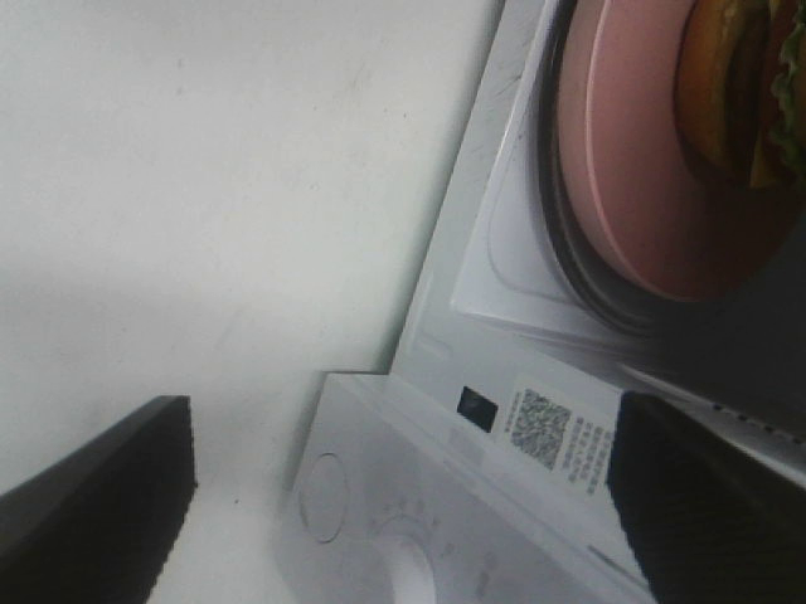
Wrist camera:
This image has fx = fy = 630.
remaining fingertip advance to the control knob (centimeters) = 6.2
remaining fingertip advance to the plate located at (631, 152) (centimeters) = 20.5
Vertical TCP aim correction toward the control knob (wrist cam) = down
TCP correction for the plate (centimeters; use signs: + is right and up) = [11.5, 1.9]
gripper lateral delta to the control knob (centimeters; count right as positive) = 0.4
